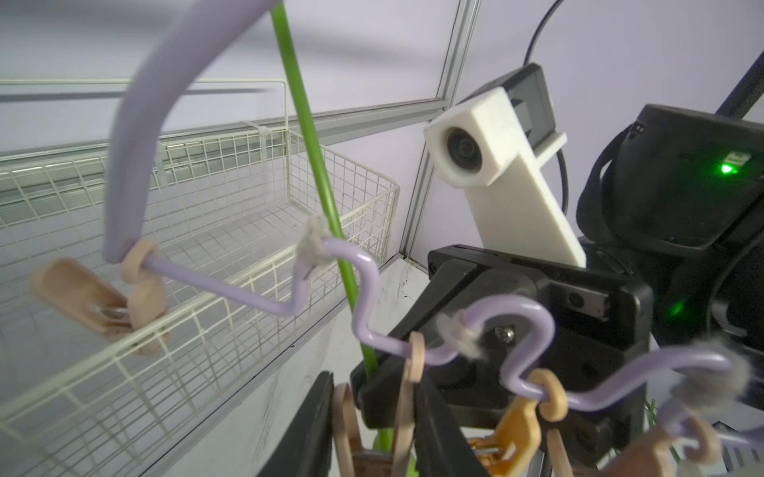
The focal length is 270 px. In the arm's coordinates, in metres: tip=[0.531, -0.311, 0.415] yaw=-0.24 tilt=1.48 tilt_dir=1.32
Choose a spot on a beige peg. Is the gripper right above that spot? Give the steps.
Beige peg: at (404, 412)
Going straight down, the gripper lands at: (374, 393)
Error right in the picture: about 0.007 m
Error up in the picture: about -0.013 m
Picture right, in the arm's axes = (cos(yaw), sin(yaw)) = (cos(-0.24), sin(-0.24)) = (0.971, -0.238)
Picture up, in the arm's axes = (-sin(yaw), cos(yaw)) = (0.238, 0.971)
Move = error right * picture right + error up * picture up = 0.007 * (0.971, -0.238) + (-0.013) * (0.238, 0.971) = (0.004, -0.014) m
Goal = tip + move = (0.531, -0.311) + (0.004, -0.014) = (0.535, -0.325) m
Length of the move = sqrt(0.004^2 + (-0.014)^2) = 0.015 m
Lined up (within 0.02 m)? 0.015 < 0.02, so yes
